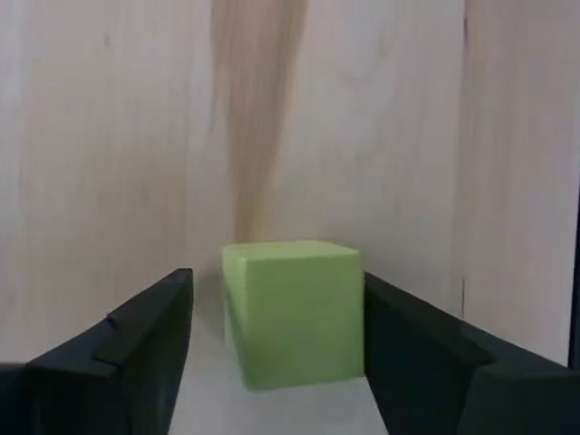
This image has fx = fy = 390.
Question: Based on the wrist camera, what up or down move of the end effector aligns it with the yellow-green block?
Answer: Up: 1.6cm

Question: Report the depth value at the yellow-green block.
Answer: 8.1cm

